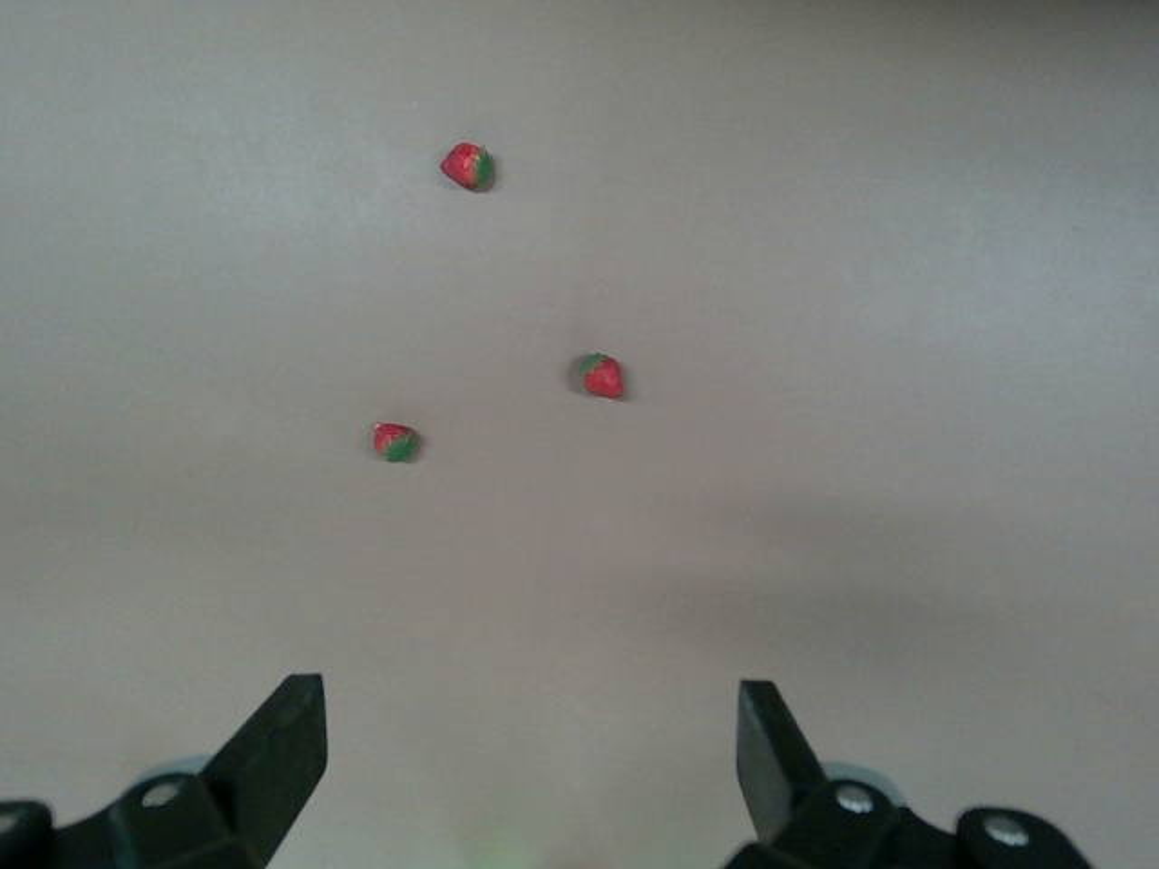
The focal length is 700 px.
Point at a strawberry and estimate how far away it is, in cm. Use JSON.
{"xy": [468, 163], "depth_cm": 52.4}
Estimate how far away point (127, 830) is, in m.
0.099
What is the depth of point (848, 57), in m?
0.532
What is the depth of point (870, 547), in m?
0.608
